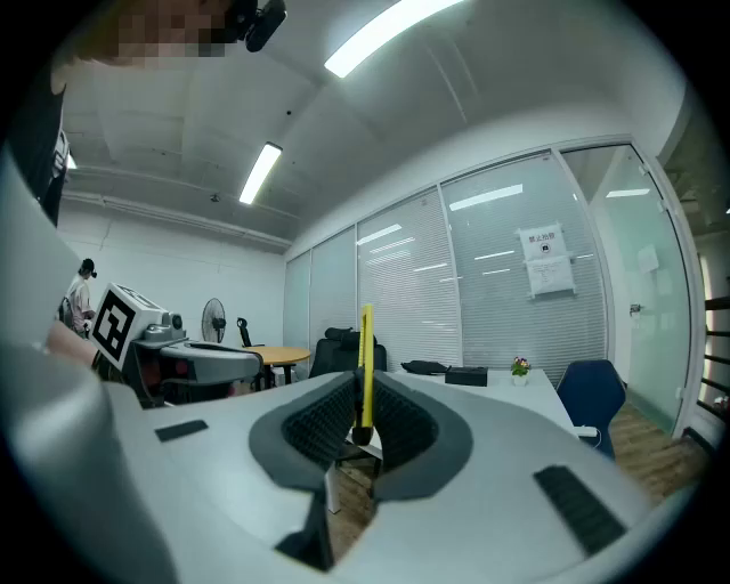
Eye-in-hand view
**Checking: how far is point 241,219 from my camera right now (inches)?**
approximately 113.4 inches

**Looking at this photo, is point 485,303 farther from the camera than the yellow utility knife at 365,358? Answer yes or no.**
yes

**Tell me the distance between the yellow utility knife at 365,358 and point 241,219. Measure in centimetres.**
approximately 397.9 centimetres

